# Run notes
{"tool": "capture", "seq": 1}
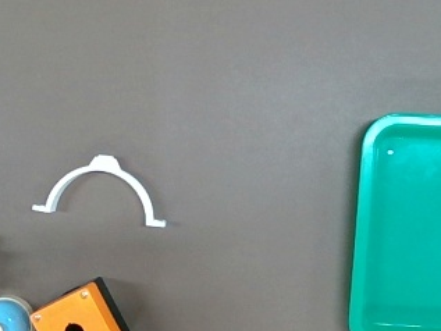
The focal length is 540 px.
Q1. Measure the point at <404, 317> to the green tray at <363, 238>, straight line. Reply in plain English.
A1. Looks like 113 millimetres.

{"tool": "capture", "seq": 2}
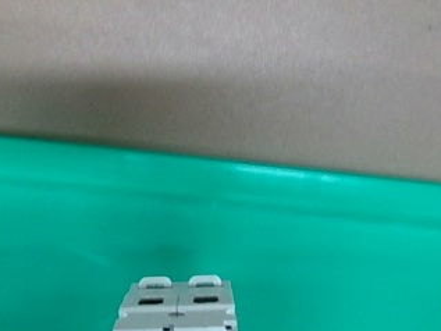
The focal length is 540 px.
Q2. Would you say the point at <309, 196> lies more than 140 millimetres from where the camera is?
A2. yes

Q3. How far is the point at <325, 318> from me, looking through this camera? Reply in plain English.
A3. It's roughly 246 millimetres from the lens.

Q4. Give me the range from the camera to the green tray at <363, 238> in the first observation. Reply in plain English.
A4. The camera is 584 millimetres from the green tray at <363, 238> in the first observation.

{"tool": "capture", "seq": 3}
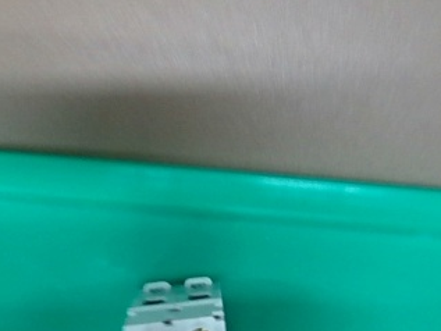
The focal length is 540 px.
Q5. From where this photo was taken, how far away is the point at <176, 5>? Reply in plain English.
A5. The camera is 211 millimetres from the point at <176, 5>.

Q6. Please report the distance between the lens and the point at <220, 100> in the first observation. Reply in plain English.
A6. I'd estimate 616 millimetres.

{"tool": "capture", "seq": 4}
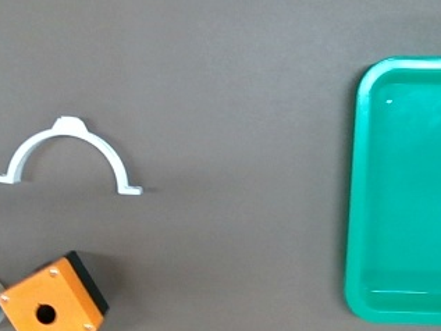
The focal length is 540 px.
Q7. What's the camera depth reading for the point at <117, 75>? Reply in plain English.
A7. About 553 millimetres from the camera.

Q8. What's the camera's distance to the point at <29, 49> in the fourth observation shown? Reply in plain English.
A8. Somewhere near 553 millimetres.

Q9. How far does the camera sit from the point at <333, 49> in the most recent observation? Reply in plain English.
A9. Looks like 543 millimetres.

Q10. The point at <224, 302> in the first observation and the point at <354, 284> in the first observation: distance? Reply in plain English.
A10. Around 149 millimetres.

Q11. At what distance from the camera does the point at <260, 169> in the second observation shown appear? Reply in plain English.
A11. The camera is 204 millimetres from the point at <260, 169> in the second observation shown.

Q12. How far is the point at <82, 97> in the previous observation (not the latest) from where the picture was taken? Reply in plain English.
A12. 214 millimetres or so.

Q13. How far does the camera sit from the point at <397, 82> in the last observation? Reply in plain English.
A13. Looks like 540 millimetres.

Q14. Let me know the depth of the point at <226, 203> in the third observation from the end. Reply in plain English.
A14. It's roughly 232 millimetres from the lens.

